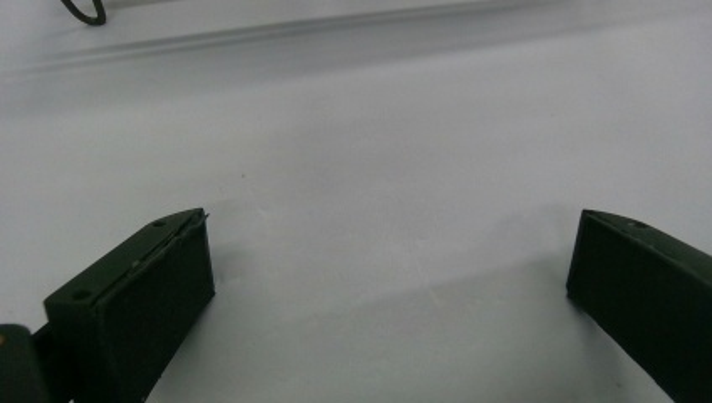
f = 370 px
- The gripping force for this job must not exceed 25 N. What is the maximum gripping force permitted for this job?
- 25 N
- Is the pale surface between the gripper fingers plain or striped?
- Plain
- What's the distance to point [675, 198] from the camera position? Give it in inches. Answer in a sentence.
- The picture puts point [675, 198] at a depth of 4.3 inches.
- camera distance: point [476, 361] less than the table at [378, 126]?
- yes
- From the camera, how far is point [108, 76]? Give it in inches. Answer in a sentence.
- From the viewpoint of this photo, point [108, 76] is 5.2 inches away.
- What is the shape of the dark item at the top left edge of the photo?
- A curved loop
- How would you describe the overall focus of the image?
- The image appears somewhat soft and slightly blurry.
